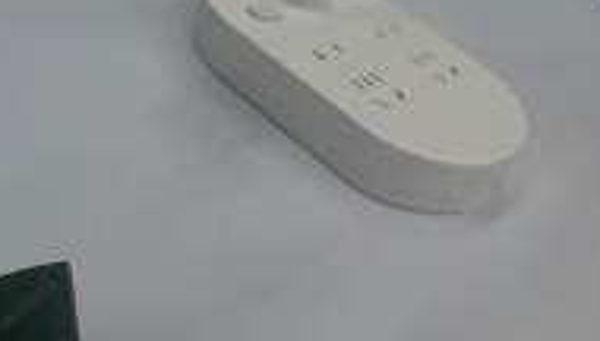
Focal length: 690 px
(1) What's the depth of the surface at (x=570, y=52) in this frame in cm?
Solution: 45.0
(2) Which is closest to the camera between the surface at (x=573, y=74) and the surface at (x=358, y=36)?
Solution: surface at (x=358, y=36)
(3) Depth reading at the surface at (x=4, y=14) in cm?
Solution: 33.4
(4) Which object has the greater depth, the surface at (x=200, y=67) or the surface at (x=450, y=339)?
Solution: surface at (x=200, y=67)
